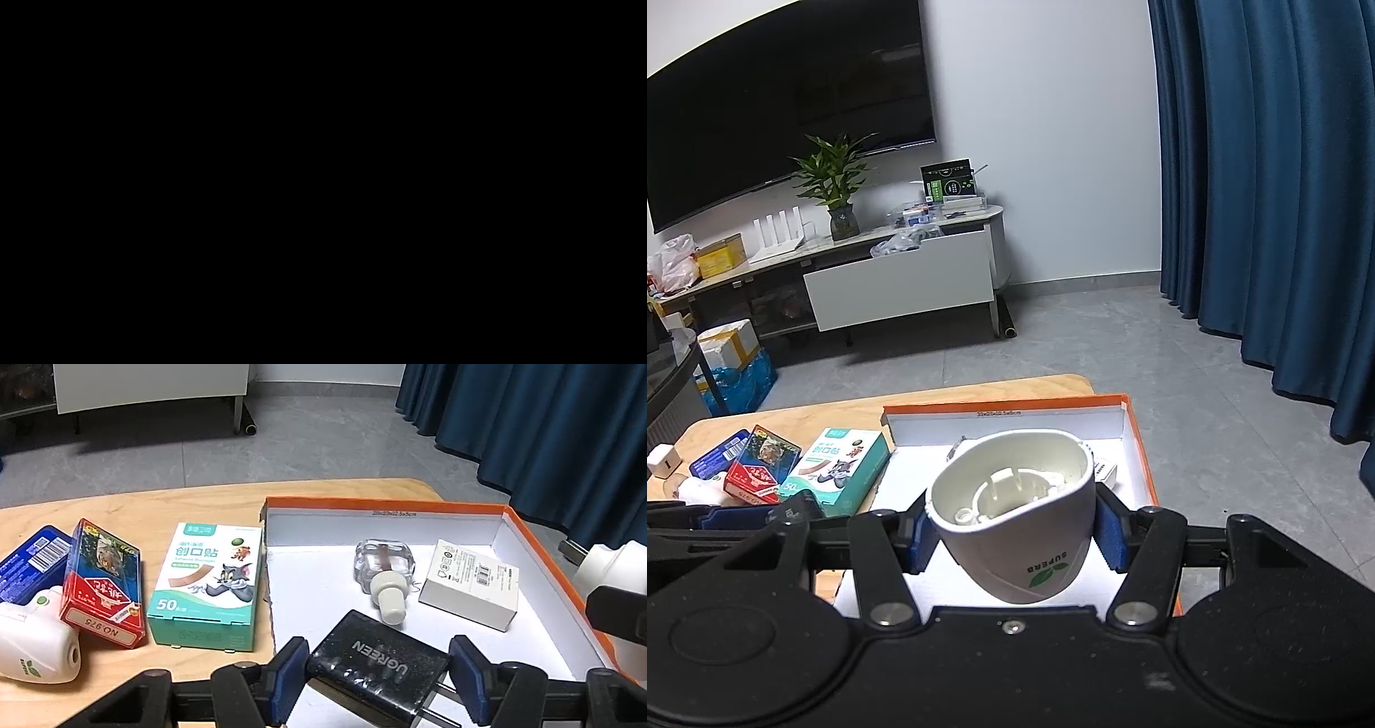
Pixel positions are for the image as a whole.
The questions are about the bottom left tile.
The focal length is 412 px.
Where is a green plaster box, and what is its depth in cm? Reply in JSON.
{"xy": [206, 586], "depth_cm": 25.2}
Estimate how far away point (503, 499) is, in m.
1.33
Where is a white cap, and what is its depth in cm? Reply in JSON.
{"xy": [389, 598], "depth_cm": 28.7}
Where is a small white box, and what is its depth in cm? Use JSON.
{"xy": [469, 586], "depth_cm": 30.9}
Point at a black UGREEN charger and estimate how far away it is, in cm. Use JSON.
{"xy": [370, 666], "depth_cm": 13.5}
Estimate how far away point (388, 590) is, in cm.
29.2
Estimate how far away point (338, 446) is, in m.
1.38
